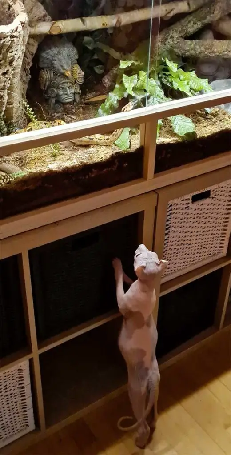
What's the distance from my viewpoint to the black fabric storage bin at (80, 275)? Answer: I'd estimate 211.7 cm.
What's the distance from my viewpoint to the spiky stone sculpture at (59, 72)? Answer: I'd estimate 198.8 cm.
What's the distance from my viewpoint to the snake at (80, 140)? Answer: I'd estimate 197.3 cm.
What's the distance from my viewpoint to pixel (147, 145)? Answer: I'd estimate 197.2 cm.
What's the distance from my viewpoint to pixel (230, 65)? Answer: I'd estimate 220.7 cm.
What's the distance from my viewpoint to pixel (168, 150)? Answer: I'd estimate 205.9 cm.
